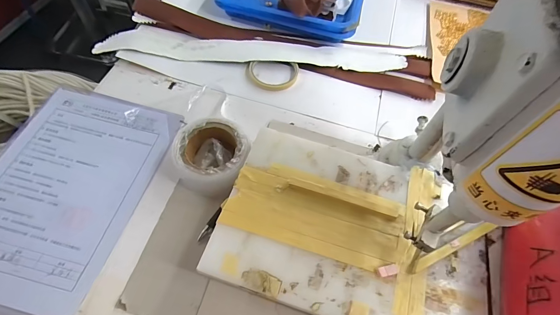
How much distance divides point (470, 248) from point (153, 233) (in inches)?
14.94

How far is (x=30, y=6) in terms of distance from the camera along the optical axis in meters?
1.28

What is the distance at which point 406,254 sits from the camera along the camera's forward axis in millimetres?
340

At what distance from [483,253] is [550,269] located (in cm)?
7.0

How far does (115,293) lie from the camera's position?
0.35 meters

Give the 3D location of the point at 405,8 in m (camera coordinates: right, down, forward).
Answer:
(0.270, -0.321, 0.662)

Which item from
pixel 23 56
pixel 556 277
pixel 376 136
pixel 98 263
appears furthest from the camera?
pixel 23 56

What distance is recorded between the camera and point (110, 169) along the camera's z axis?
1.433ft

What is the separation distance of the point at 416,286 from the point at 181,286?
0.866 feet

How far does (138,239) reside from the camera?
387 mm

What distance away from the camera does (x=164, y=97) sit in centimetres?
50.2

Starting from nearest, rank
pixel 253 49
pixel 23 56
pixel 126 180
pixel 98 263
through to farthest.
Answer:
pixel 98 263 → pixel 126 180 → pixel 253 49 → pixel 23 56

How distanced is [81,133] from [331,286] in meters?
0.41

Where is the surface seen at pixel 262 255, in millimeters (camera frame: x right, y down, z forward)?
(-19, 106, 332)

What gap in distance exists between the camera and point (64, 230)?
1.266ft

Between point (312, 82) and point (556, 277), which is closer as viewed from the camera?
point (556, 277)

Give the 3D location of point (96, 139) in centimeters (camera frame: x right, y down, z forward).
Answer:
(-27.1, -2.6, 45.5)

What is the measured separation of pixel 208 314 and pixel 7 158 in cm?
34.5

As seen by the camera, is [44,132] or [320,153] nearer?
[320,153]

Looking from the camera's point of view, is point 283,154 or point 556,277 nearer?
point 556,277

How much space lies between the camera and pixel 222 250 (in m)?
0.33

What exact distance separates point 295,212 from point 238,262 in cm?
8.4

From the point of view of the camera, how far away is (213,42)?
568 millimetres
